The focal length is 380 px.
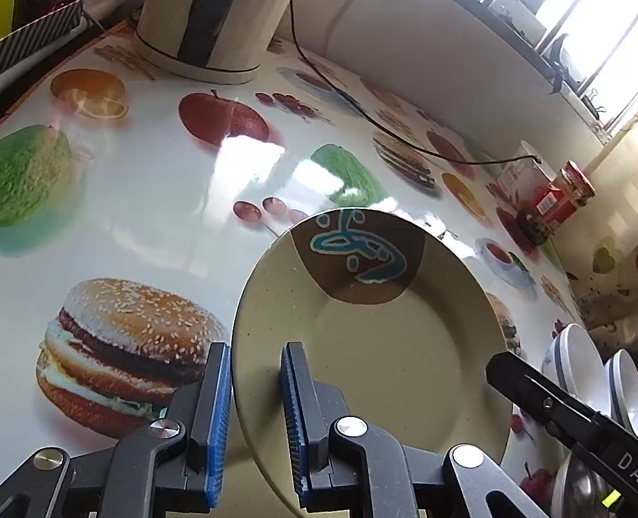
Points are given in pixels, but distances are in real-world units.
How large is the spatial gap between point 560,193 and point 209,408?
570mm

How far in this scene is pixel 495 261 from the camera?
423 mm

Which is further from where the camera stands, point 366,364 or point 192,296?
point 192,296

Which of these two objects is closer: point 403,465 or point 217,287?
point 403,465

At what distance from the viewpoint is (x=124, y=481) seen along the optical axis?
5.5cm

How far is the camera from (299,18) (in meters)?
0.502

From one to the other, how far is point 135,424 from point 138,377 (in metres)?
0.024

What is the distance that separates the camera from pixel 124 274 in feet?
0.607

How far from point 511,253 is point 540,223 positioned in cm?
10.6

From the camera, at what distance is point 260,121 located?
335 millimetres

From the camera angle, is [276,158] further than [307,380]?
Yes

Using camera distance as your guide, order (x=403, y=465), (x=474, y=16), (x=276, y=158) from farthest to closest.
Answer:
(x=474, y=16) → (x=276, y=158) → (x=403, y=465)

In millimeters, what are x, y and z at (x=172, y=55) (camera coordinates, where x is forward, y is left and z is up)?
(304, 132, 195)

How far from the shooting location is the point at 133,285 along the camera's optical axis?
185 millimetres

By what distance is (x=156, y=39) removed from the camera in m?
0.298

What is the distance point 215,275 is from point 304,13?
47.6 centimetres

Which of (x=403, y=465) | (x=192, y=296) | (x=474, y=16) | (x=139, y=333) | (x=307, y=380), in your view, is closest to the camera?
(x=403, y=465)

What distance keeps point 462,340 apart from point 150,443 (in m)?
0.161

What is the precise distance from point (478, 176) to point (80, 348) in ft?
1.943

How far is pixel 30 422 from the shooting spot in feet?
0.391

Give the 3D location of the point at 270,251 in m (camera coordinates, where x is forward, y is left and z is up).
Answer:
(0.141, 0.018, 0.003)

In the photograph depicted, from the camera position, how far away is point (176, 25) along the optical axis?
0.932ft

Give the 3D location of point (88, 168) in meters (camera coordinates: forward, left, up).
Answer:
(0.208, 0.146, 0.060)
